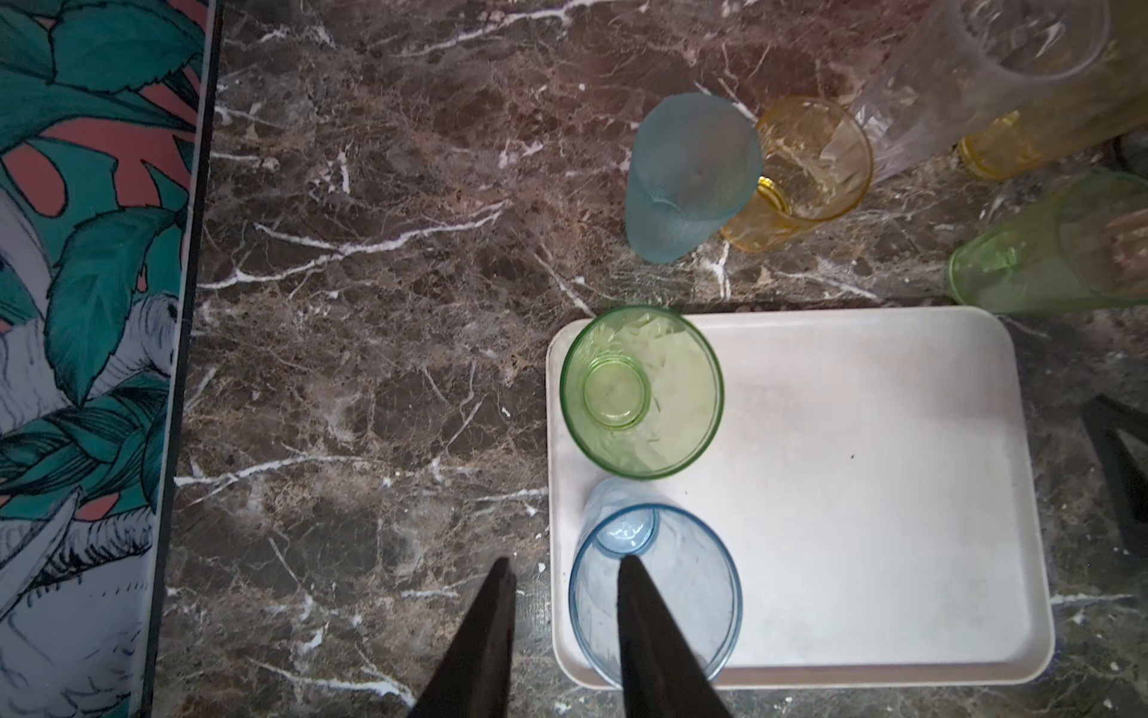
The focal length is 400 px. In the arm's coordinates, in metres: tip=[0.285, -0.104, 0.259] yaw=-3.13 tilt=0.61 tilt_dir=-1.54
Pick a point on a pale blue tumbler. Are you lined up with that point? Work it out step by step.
Pale blue tumbler: pixel (695, 160)
Where the gripper would land, going straight down: (564, 458)
Gap right in the picture ≈ 0.083 m
Gap up in the picture ≈ 0.178 m
Picture right, in the arm's axes = (cos(yaw), sin(yaw)) = (cos(-3.13), sin(-3.13)) = (-1.000, -0.012)
Picture up, in the arm's axes = (-sin(yaw), cos(yaw)) = (0.012, -1.000)
Move = gap right × picture right + gap up × picture up = 0.083 × (-1.000, -0.012) + 0.178 × (0.012, -1.000) = (-0.081, -0.179) m
New position = tip + move = (0.285, -0.104) + (-0.081, -0.179) = (0.204, -0.283) m
Distance to move = √((-0.081)² + (-0.179)²) = 0.196 m
Lined up (within 0.02 m)? 0.196 ≥ 0.02, so no
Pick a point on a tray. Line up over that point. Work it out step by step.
Tray: pixel (858, 482)
Where the gripper would land, going straight down: (564, 458)
Gap right in the picture ≈ 0.242 m
Gap up in the picture ≈ -0.020 m
Picture right, in the arm's axes = (cos(yaw), sin(yaw)) = (cos(-3.13), sin(-3.13)) = (-1.000, -0.012)
Picture up, in the arm's axes = (-sin(yaw), cos(yaw)) = (0.012, -1.000)
Move = gap right × picture right + gap up × picture up = 0.242 × (-1.000, -0.012) + (-0.020) × (0.012, -1.000) = (-0.242, 0.017) m
New position = tip + move = (0.285, -0.104) + (-0.242, 0.017) = (0.043, -0.087) m
Distance to move = √((-0.242)² + 0.017²) = 0.243 m
Lined up before the move (within 0.02 m)? 0.243 ≥ 0.02, so no
